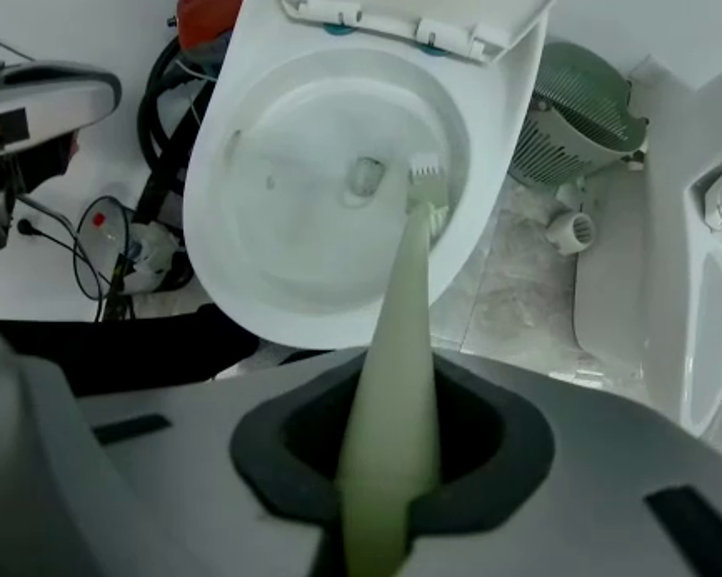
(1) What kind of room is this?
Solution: A bathroom
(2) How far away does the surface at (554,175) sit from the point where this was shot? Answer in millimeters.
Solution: It's roughly 497 mm from the lens.
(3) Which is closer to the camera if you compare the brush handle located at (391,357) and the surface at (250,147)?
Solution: It's the brush handle located at (391,357).
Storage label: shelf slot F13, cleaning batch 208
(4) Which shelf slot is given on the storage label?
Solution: F13
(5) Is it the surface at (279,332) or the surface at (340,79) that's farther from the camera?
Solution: Probably the surface at (340,79).
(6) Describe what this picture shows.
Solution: A gripper holds a pale green brush inside an open white toilet, with a basket, cables and other items around it.
